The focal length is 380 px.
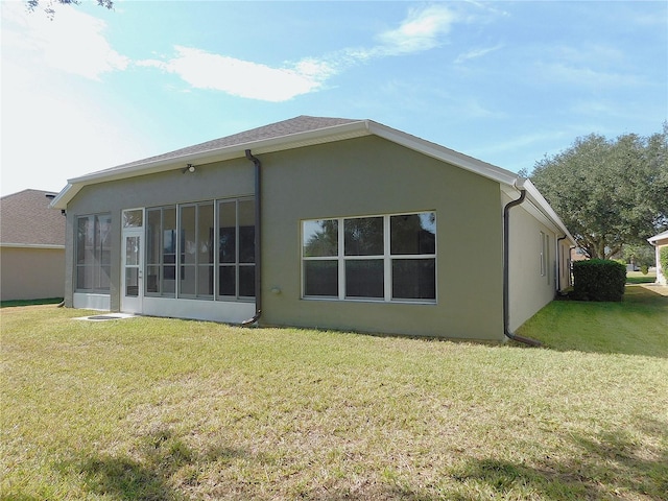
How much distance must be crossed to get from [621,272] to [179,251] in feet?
50.0

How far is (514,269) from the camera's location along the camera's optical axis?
7.34 m

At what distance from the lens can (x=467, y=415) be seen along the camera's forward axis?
3.44 metres

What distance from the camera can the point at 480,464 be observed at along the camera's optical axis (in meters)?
2.64

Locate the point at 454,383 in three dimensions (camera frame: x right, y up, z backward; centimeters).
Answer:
(137, -151, -430)

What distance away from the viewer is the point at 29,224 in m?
16.9

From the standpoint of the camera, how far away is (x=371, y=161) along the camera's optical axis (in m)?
7.29

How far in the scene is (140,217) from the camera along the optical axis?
34.4 ft

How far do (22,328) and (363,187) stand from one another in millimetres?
7962

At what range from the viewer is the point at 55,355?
229 inches

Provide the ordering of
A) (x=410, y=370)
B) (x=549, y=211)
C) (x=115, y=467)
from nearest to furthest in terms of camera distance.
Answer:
(x=115, y=467) < (x=410, y=370) < (x=549, y=211)

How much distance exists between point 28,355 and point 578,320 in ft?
36.4

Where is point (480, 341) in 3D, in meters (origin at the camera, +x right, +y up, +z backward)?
(2.48, -1.54, -6.40)

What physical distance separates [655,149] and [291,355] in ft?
61.8

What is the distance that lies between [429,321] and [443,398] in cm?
301

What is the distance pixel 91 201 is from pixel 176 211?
3.77 meters

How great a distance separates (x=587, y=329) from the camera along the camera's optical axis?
7910 millimetres

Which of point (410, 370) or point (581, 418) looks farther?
point (410, 370)

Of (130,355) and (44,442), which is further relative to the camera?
(130,355)

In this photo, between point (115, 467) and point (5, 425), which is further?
point (5, 425)

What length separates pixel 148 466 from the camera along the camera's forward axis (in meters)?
2.71

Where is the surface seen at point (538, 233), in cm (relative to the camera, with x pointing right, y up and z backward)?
(590, 50, -1094)

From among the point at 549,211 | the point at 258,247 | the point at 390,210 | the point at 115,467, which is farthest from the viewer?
the point at 549,211
